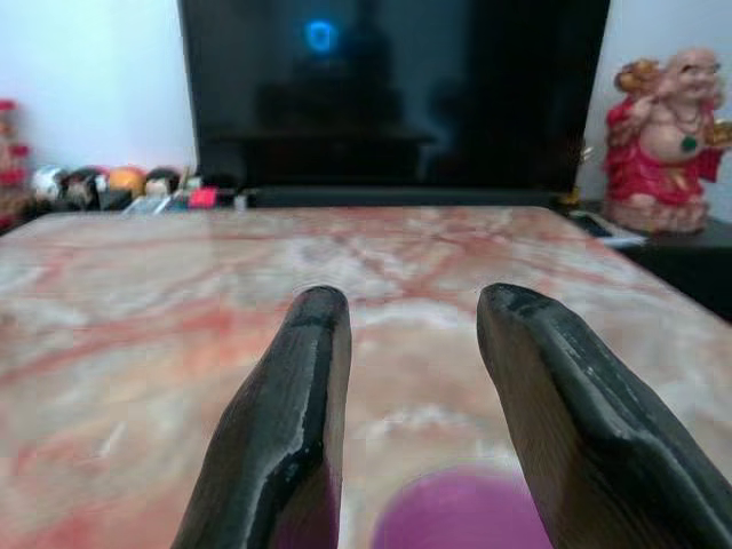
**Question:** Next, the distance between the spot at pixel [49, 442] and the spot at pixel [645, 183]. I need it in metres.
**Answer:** Around 1.343 metres.

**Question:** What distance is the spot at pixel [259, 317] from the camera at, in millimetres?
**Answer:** Around 441 millimetres.

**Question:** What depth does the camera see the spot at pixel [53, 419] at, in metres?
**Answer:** Around 0.314 metres.

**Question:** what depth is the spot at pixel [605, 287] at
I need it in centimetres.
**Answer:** Around 50.9 centimetres.

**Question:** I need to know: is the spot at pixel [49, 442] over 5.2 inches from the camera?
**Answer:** Yes.

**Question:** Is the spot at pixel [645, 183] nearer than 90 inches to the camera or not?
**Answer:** Yes.

